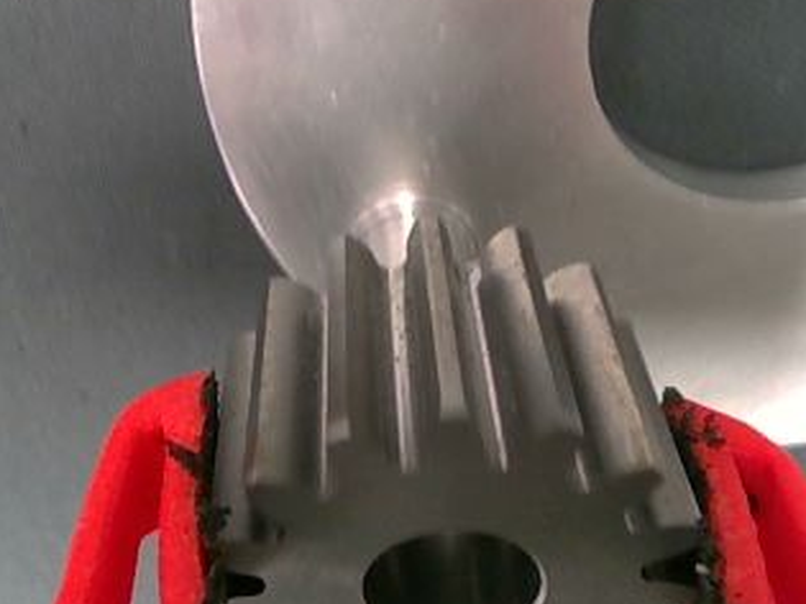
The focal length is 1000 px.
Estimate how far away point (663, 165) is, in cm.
12.6
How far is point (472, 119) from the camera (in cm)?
11.9
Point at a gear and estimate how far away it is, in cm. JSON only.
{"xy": [456, 497], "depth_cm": 7.7}
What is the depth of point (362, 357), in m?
0.08
